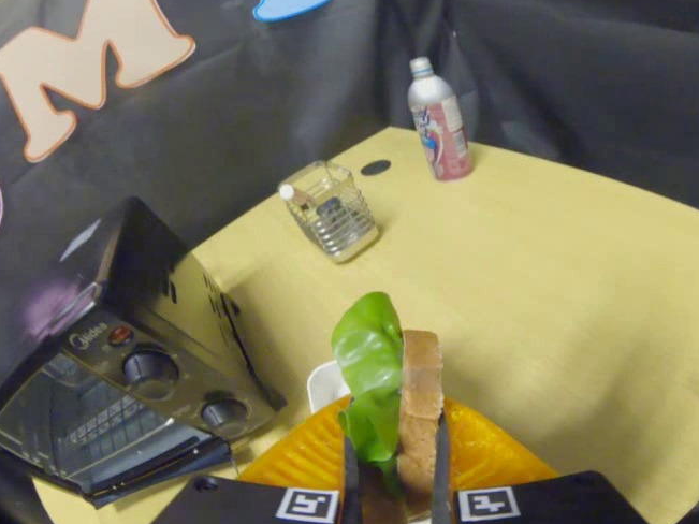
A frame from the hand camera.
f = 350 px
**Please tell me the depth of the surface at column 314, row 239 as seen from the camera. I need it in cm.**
40.3 cm, roughly.

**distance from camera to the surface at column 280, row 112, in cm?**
63.7 cm, roughly.

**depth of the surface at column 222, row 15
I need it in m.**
About 0.460 m.

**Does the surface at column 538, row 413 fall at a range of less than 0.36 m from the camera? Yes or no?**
yes

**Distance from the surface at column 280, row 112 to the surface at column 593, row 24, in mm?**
About 694 mm apart.

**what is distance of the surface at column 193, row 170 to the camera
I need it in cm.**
I'd say 61.2 cm.

